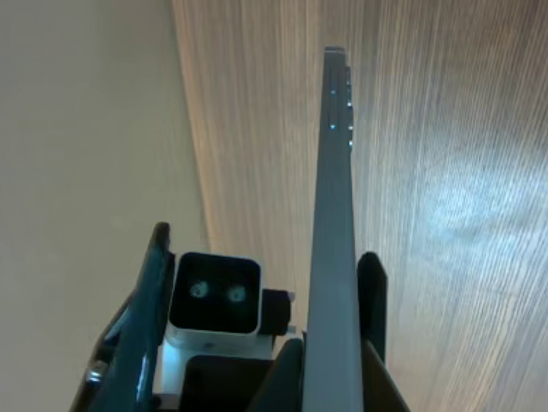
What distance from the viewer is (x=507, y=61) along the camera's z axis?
10.39 inches

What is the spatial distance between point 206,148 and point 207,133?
2.3cm

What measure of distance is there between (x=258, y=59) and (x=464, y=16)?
0.196 meters

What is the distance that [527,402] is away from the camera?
38.3 cm

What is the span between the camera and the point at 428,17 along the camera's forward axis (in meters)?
0.286

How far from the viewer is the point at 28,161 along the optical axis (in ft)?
1.397

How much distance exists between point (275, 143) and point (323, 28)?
13.3 centimetres

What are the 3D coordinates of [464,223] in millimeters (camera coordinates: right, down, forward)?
(149, 14, 343)

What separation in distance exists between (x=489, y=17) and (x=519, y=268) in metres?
0.184

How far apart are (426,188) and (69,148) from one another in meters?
0.327

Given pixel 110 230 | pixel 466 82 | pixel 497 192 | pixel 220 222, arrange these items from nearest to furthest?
pixel 466 82 < pixel 497 192 < pixel 110 230 < pixel 220 222

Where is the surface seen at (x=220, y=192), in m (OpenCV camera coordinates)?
(-0.063, -0.017, 0.565)

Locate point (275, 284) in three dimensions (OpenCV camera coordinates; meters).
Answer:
(0.004, 0.097, 0.580)

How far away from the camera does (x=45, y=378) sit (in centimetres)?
53.1

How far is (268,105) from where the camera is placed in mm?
435

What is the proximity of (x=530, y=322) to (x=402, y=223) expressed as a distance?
12.8 centimetres

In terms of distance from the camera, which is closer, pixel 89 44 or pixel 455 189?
pixel 455 189

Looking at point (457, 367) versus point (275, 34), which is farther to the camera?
point (457, 367)

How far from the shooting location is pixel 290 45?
38.0 centimetres

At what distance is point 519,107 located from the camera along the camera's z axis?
0.272 meters

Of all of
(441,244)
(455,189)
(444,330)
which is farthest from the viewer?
(444,330)

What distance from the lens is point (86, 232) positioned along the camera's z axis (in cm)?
49.7

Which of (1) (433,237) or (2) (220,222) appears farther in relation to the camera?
(2) (220,222)
